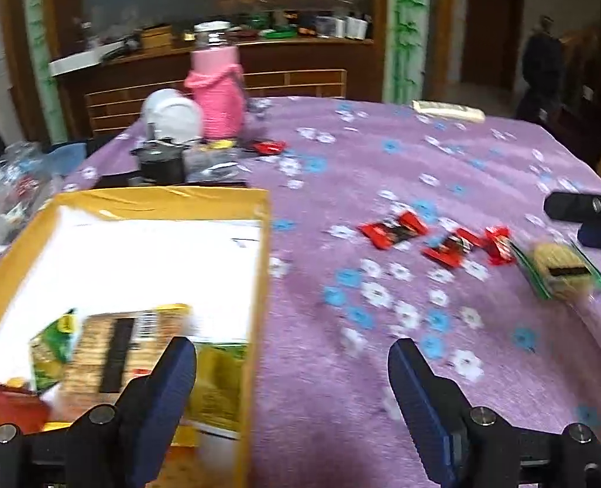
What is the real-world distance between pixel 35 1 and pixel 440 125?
5.317 feet

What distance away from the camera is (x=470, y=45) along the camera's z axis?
375.2 centimetres

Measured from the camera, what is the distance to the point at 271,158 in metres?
0.46

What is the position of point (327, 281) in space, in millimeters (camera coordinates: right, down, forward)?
(20, 29, 272)

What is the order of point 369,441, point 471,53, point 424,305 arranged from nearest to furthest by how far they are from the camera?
1. point 369,441
2. point 424,305
3. point 471,53

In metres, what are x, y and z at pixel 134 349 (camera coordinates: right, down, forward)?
(-0.092, 0.059, 0.179)

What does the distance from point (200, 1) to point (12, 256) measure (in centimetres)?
131.9

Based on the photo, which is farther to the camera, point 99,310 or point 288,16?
point 288,16

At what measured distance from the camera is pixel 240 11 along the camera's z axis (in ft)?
3.86

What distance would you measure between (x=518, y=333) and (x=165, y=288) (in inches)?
11.48

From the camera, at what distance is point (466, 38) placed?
3.71 m

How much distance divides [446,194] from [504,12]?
494.1cm

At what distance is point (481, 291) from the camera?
0.28 metres

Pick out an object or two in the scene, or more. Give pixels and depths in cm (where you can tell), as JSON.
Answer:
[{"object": "green-and-tan cracker pack", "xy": [121, 343], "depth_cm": 18.2}, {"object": "purple flowered tablecloth", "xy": [346, 450], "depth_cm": 18.2}, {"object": "white bowl", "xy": [175, 115], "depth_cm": 46.3}, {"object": "yellow cardboard box", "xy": [259, 255]}, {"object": "pink-sleeved bottle", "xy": [215, 92], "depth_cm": 49.0}, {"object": "flat pale box", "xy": [449, 110], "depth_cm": 64.3}]

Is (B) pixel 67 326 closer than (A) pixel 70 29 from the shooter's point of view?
Yes

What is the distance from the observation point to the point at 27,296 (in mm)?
257

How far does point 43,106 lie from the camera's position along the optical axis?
1250 millimetres

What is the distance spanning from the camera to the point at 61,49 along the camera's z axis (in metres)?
1.02
